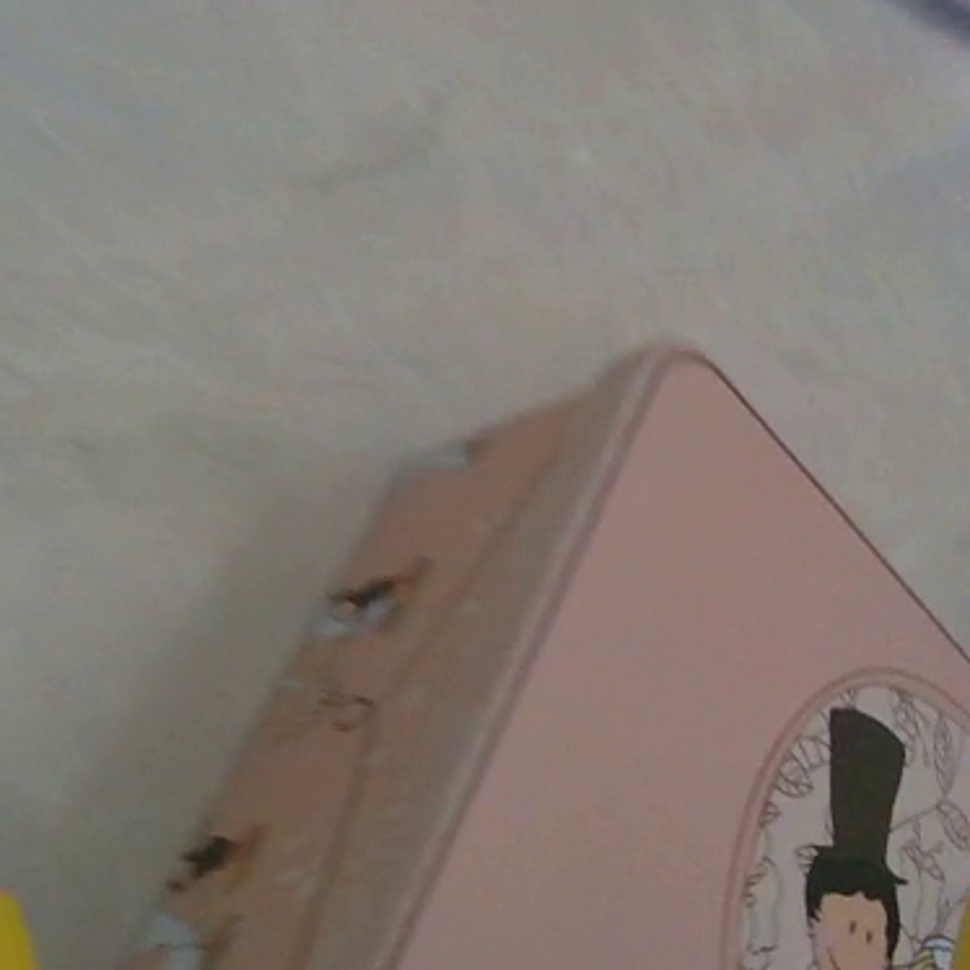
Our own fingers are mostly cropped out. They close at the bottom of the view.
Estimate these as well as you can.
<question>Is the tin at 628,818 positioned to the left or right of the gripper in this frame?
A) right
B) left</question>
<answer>A</answer>
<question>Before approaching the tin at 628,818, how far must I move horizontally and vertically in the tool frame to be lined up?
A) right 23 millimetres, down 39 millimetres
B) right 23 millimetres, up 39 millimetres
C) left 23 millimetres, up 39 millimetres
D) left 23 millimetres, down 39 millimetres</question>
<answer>A</answer>
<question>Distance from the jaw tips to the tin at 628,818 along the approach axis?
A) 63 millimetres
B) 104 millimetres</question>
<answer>A</answer>
